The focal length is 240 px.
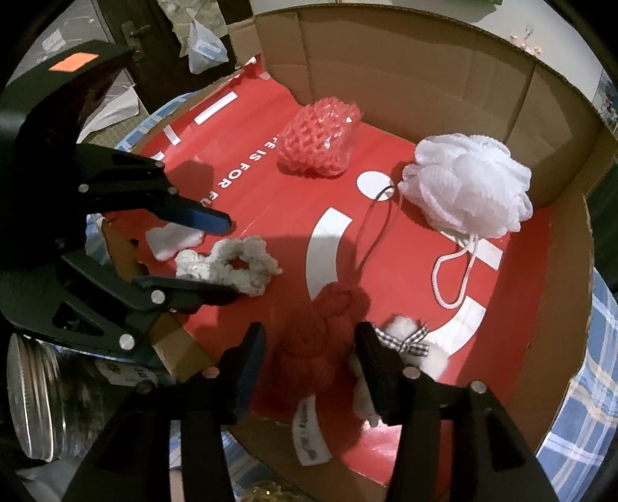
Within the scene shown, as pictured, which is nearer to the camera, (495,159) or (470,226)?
(495,159)

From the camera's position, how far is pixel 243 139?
0.22m

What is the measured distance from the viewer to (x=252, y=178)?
0.655ft

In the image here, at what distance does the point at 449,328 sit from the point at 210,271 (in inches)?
6.11

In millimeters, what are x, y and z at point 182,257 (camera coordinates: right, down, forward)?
(-86, -7, 145)

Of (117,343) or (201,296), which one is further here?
(201,296)

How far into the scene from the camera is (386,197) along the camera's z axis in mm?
174

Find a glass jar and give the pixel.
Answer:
(34, 406)

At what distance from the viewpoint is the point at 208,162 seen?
8.33 inches

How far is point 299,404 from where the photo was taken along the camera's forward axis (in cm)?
9.6

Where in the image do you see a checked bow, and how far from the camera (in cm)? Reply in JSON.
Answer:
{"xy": [410, 343], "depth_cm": 11.8}

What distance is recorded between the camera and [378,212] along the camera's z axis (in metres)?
0.17

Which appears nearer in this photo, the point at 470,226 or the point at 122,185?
the point at 122,185

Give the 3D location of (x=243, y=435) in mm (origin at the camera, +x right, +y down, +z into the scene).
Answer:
(-31, 79, 88)

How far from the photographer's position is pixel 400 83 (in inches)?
5.85

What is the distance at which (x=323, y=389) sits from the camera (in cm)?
10.1

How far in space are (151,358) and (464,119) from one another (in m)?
0.32

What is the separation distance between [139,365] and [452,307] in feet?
0.66

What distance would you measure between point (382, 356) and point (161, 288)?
106 millimetres

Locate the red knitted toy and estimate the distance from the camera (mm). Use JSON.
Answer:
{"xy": [320, 347], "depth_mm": 104}
